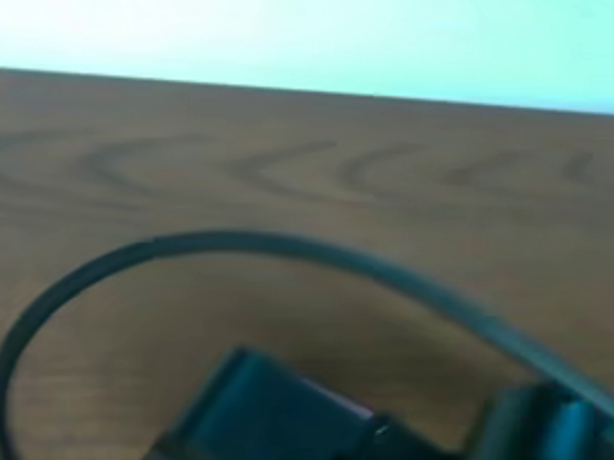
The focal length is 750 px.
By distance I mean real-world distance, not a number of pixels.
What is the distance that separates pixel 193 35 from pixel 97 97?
9.6 centimetres

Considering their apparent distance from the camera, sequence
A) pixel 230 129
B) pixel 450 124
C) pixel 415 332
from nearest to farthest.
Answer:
pixel 415 332 → pixel 230 129 → pixel 450 124

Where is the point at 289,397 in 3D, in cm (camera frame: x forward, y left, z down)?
(22.9, 0.5, 5.1)

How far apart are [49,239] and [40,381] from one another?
112 millimetres

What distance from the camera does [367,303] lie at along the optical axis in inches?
22.87

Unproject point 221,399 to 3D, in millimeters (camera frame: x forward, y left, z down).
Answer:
(224, 24, 50)

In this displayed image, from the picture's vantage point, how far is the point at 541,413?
18.6 cm

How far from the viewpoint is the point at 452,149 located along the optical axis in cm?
71.2

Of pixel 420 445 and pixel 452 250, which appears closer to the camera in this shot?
pixel 420 445

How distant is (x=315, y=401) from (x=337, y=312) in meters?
0.34

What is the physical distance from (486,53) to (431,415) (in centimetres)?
38.1

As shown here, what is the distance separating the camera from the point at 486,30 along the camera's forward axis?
711mm

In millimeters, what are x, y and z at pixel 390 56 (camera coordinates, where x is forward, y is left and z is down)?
(720, -82, -165)

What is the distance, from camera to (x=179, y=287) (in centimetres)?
56.0

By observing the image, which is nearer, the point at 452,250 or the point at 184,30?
the point at 452,250

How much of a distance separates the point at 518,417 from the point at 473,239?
46.8cm

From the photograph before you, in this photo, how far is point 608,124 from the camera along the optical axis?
2.603 ft

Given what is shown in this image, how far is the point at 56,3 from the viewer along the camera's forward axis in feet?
2.13

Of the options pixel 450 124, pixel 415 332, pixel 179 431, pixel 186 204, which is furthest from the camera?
pixel 450 124

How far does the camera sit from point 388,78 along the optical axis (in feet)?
2.43

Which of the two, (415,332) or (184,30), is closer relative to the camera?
(415,332)

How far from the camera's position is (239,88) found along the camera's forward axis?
706mm

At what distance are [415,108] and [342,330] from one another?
27.7cm
